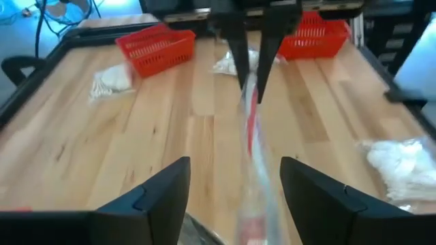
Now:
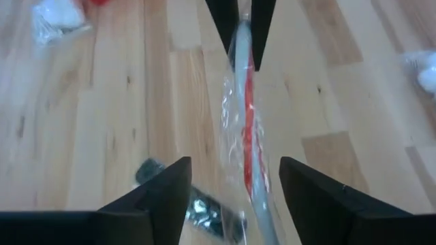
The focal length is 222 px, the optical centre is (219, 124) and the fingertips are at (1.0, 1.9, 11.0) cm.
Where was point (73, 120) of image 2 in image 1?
[104, 154]
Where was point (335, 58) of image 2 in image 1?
[310, 137]
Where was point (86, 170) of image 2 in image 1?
[104, 193]
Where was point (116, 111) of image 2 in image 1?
[140, 152]
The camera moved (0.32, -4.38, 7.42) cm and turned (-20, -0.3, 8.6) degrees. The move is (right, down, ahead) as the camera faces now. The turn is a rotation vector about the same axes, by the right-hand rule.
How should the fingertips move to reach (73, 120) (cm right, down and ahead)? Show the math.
In image 1: (104, 154)
Lens distortion: small
Corrected for the turn = (104, 154) rotated by (20, 0.3, -8.6) degrees = (105, 93)
Shift in x = 105 - 73 = 32 px
Pixels from centre = 105 - 219 = -114 px
Depth = (focal length * move right - pixels from centre * move ahead) / shift = (222 * 0.32 - (-114) * 7.42) / 32 = (71.04 - (-845.88)) / 32 = 916.92 / 32 = 28.7 cm
Right of the camera ~ -19.1 cm
Down from the camera ~ -0.5 cm
Offset = (right, down, depth) - fingertips = (-19.1, -0.5, 28.7) - (1.0, 1.9, 11.0) = (-20.1, -2.4, 17.7) cm
Would closing now pinch that exact spot? no
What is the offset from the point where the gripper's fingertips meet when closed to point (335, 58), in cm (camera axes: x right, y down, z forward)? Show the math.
In image 1: (310, 137)
Lens distortion: small
Corrected for the turn = (310, 137) rotated by (20, 0.3, -8.6) degrees = (311, 43)
Shift in x = 311 - 335 = -24 px
Pixels from centre = 311 - 219 = 92 px
Depth = (focal length * move right - pixels from centre * move ahead) / shift = (222 * 0.32 - 92 * 7.42) / (-24) = (71.04 - 682.64) / (-24) = -611.6 / (-24) = 25.5 cm
Right of the camera ~ 13.5 cm
Down from the camera ~ -7.7 cm
Offset = (right, down, depth) - fingertips = (13.5, -7.7, 25.5) - (1.0, 1.9, 11.0) = (12.5, -9.6, 14.5) cm
Would closing now pinch that exact spot? no
